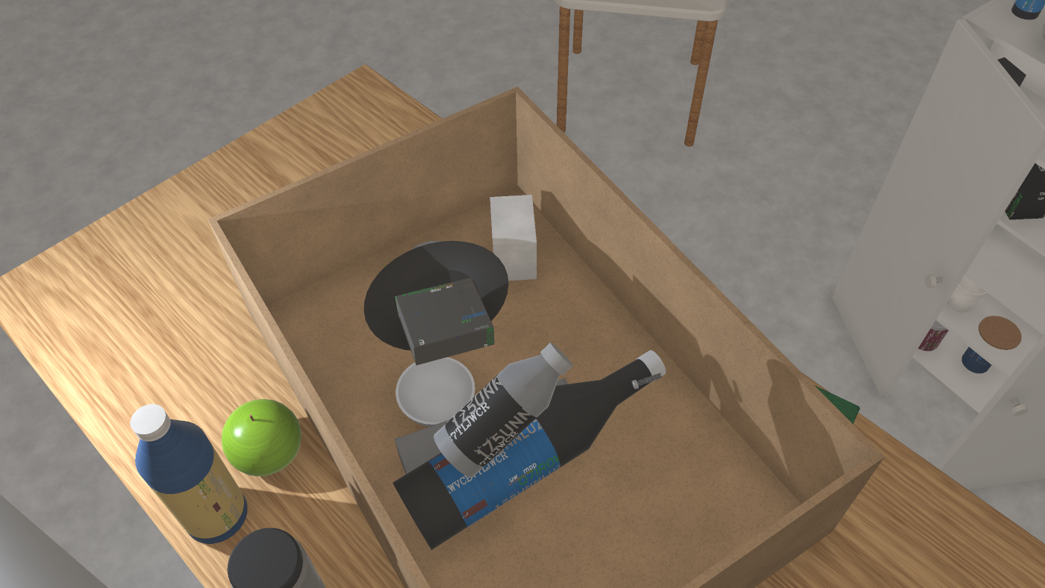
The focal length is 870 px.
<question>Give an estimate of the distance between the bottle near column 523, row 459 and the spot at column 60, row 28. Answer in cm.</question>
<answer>281.2 centimeters.</answer>
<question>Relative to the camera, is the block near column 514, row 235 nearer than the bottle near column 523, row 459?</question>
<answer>Nope.</answer>
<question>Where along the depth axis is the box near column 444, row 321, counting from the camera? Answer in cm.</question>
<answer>89.6 centimeters.</answer>
